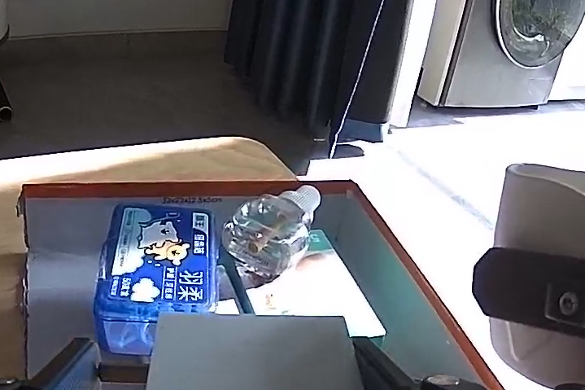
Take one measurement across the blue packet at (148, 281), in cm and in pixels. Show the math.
Physical size ≈ 5.6 cm
Edges: (97, 280), (216, 284)
Size in pixels = sqrt((216 - 97)^2 + (284 - 280)^2) = 119 px
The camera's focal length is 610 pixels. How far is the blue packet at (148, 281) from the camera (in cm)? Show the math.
Depth = focal length * physical size / size in pixels = 610 * 5.6 / 119 = 28.7 cm
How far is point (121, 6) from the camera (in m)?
1.58
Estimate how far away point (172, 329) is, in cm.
13.6
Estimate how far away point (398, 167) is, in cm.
136.3
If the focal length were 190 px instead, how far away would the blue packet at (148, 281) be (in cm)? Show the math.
Depth = focal length * physical size / size in pixels = 190 * 5.6 / 119 = 8.9 cm
